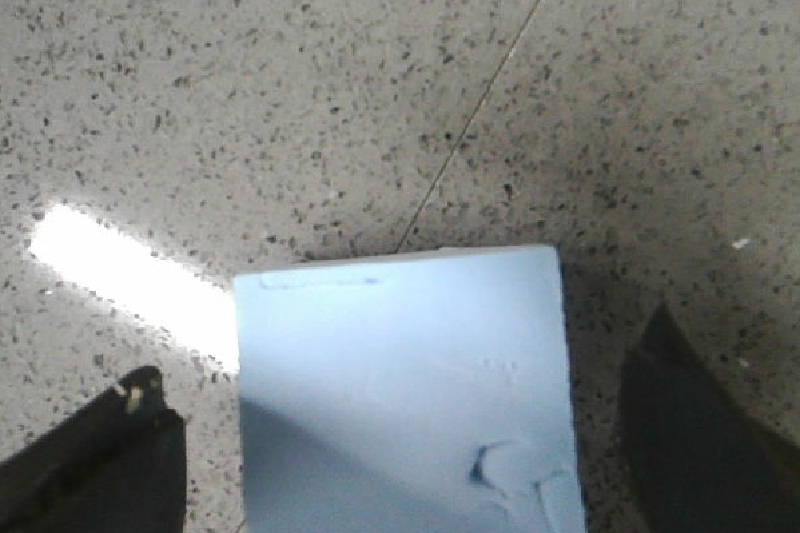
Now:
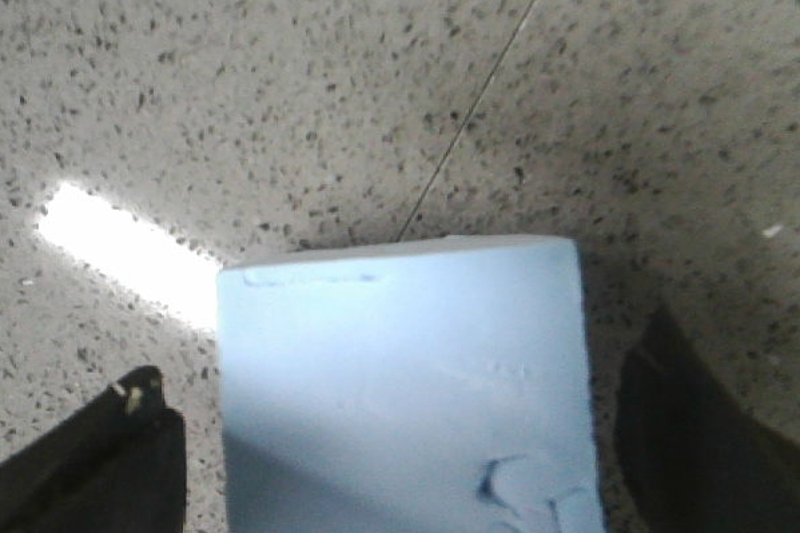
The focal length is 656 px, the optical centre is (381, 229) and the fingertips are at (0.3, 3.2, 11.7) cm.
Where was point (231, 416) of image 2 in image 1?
[245, 408]
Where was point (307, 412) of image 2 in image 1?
[316, 402]
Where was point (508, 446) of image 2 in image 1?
[496, 433]
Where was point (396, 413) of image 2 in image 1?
[396, 402]
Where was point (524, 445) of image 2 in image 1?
[511, 432]
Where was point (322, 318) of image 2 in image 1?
[330, 317]
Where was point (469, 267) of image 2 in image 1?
[463, 272]
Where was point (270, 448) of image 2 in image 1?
[281, 435]
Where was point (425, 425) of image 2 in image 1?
[422, 414]
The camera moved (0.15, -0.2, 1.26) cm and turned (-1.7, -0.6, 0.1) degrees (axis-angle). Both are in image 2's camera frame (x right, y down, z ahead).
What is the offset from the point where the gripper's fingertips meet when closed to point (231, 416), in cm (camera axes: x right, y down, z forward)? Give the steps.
Same point in image 1: (245, 408)
Lens distortion: small
Without the rotation = (245, 408) rotated by (1.7, 0.6, -0.1) degrees = (253, 387)
Shift in y = 387 − 416 = -29 px
Pixels from centre = 387 − 229 = 158 px
Depth = (focal length × move down − pixels from centre × move ahead) / shift = (656 × (-0.2) − 158 × 1.26) / (-29) = (-131.2 − 199.08) / (-29) = -330.28 / (-29) = 11.4 cm
Right of the camera = (x − centre x) × depth / focal length = (231 − 381) × 11.4 / 656 = -2.6 cm
Down from the camera = (y − centre y) × depth / focal length = (416 − 229) × 11.4 / 656 = 3.2 cm
Offset = (right, down, depth) − fingertips = (-2.6, 3.2, 11.4) − (0.3, 3.2, 11.7) = (-2.9, 0.0, -0.3) cm
Between the fingers? maybe
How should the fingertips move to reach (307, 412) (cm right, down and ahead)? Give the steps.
Same point in image 1: (316, 402)
Lens distortion: small
Without the rotation = (316, 402) rotated by (1.7, 0.6, -0.1) degrees = (324, 381)
Shift in y = 381 − 412 = -31 px
Pixels from centre = 381 − 229 = 152 px
Depth = (focal length × move down − pixels from centre × move ahead) / shift = (656 × (-0.2) − 152 × 1.26) / (-31) = (-131.2 − 191.52) / (-31) = -322.72 / (-31) = 10.4 cm
Right of the camera = (x − centre x) × depth / focal length = (307 − 381) × 10.4 / 656 = -1.2 cm
Down from the camera = (y − centre y) × depth / focal length = (412 − 229) × 10.4 / 656 = 2.9 cm
Offset = (right, down, depth) − fingertips = (-1.2, 2.9, 10.4) − (0.3, 3.2, 11.7) = (-1.5, -0.3, -1.3) cm
Between the fingers? yes
